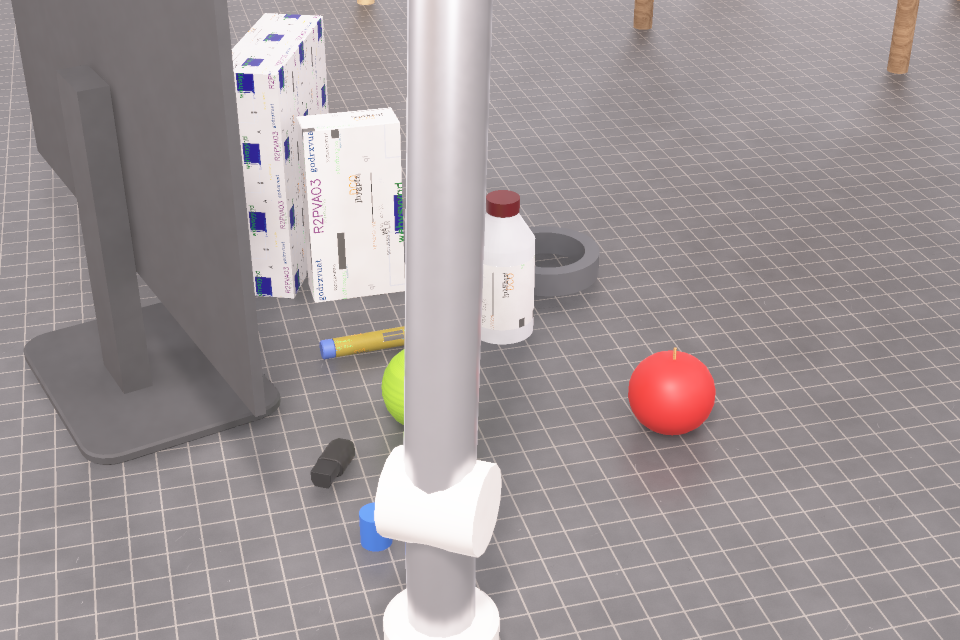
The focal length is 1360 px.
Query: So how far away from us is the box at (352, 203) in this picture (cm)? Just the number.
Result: 126.8
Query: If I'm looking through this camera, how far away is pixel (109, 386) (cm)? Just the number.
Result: 116.4
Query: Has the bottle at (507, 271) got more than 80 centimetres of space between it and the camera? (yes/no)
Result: yes
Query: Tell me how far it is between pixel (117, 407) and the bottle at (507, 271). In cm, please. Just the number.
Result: 35.4
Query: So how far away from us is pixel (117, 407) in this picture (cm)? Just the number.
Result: 113.7
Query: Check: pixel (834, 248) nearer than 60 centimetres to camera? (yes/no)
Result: no
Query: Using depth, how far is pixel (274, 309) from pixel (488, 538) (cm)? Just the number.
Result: 51.8
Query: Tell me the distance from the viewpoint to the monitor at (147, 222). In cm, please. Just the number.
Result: 104.4
